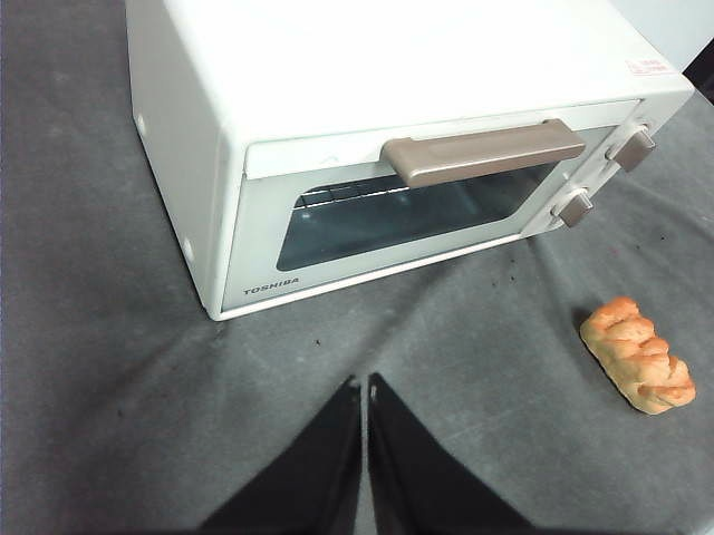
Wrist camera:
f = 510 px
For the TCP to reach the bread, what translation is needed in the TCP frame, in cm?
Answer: 24.1 right, then 16.5 down, then 25.6 forward
